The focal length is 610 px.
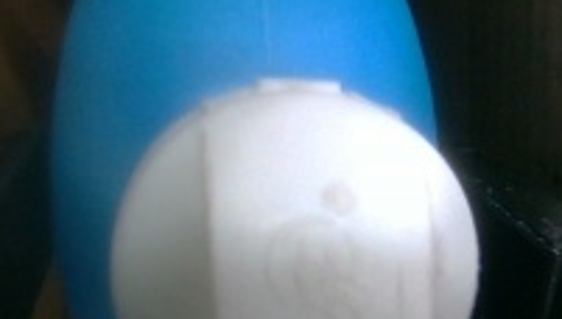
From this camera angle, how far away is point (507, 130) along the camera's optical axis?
10.3cm

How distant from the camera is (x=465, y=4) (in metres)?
0.123

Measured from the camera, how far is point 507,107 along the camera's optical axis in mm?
102

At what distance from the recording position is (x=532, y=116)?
96 mm

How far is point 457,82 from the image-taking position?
0.119 meters

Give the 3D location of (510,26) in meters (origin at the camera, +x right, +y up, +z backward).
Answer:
(0.038, 0.022, -0.111)

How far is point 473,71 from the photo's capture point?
0.115 meters

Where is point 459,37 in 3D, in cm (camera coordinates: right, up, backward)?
(3.4, 2.4, -12.7)

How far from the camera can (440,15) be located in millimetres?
132

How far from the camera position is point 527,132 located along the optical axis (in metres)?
0.098

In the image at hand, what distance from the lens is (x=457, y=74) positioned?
0.122 meters
